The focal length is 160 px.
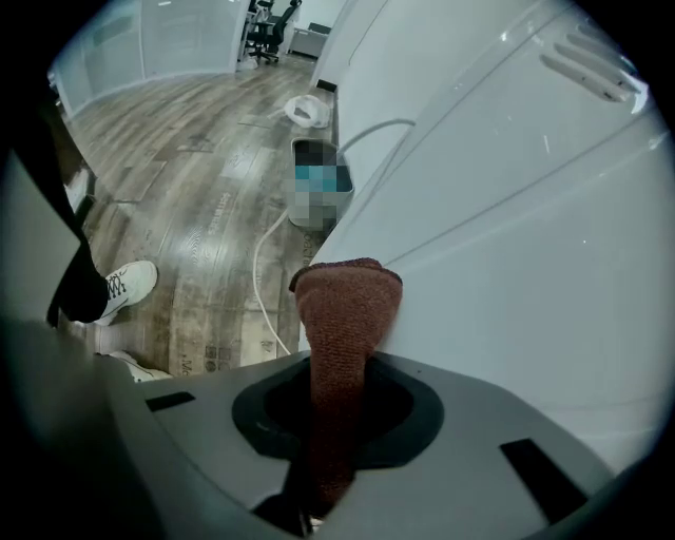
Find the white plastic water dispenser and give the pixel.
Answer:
(506, 243)

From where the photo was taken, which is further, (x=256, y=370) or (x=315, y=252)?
(x=315, y=252)

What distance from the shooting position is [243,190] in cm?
48.2

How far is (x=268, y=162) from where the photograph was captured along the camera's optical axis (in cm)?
56.4

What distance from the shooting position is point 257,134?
1.955 feet

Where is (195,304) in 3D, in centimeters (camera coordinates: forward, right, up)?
(32.9, -38.5, -8.6)

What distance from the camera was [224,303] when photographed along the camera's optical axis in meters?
0.36

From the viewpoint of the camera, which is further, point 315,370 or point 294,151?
point 294,151

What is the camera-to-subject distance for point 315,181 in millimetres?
392

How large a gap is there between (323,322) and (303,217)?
45.6 cm

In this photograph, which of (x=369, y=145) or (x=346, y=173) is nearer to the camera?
(x=369, y=145)

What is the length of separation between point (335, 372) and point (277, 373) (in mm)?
30

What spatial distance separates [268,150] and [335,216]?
1.649 feet

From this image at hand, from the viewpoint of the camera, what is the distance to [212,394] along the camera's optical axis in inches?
1.67

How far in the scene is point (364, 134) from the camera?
0.41 m

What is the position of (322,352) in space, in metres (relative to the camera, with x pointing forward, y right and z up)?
(0.080, -0.010, -0.044)

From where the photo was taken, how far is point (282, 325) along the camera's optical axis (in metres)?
0.41

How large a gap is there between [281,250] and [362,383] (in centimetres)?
46.4
